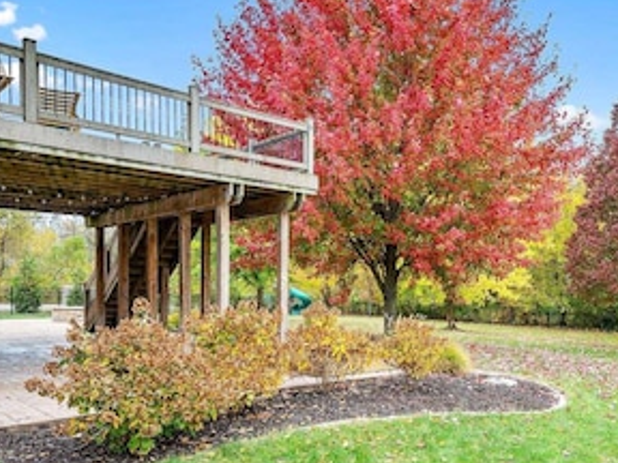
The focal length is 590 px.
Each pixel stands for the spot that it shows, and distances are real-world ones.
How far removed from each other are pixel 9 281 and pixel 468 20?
24.1 m

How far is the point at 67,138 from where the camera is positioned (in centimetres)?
737

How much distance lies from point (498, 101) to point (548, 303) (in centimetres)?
1509

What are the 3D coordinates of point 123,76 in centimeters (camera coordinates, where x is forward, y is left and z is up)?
(782, 207, 180)

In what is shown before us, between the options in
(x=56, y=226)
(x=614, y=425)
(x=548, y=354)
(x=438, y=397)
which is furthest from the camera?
(x=56, y=226)

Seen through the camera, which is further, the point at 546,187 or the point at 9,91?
the point at 546,187

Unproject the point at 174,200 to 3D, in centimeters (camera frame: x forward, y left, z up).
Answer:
(1044, 206, 46)

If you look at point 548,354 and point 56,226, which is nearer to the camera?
point 548,354

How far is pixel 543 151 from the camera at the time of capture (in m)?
9.75

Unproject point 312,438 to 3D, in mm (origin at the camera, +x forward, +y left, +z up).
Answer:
(5469, -55, -1955)

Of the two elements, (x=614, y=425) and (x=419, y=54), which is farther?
(x=419, y=54)

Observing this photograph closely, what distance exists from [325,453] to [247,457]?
25.5 inches

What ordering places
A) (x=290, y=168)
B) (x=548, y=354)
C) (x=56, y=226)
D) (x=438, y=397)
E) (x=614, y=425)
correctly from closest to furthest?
1. (x=614, y=425)
2. (x=438, y=397)
3. (x=290, y=168)
4. (x=548, y=354)
5. (x=56, y=226)

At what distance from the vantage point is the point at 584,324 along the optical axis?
75.0ft

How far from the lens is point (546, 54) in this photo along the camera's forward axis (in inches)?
412

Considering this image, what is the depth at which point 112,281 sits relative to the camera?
46.8ft

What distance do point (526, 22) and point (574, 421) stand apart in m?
7.59

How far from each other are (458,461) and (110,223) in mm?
9922

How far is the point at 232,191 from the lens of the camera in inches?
347

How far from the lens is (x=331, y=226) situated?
10287 mm

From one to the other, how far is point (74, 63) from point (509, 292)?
659 inches

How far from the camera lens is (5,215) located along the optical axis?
2798cm

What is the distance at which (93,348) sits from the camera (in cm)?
542
